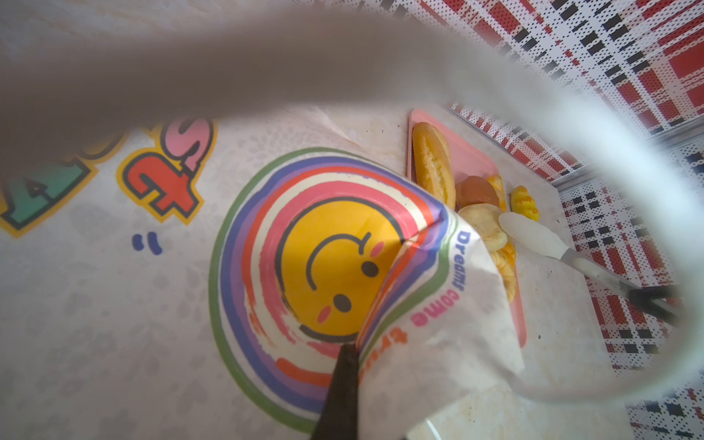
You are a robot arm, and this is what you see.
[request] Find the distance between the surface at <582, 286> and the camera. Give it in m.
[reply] 0.638 meters
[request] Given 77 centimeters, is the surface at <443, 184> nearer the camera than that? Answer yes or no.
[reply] yes
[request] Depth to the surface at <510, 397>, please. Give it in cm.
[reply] 37.3 centimeters
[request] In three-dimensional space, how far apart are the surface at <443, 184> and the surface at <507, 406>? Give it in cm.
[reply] 32.1 centimeters
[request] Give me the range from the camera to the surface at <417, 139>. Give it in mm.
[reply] 415 millimeters
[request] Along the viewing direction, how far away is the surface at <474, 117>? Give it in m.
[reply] 0.662 meters
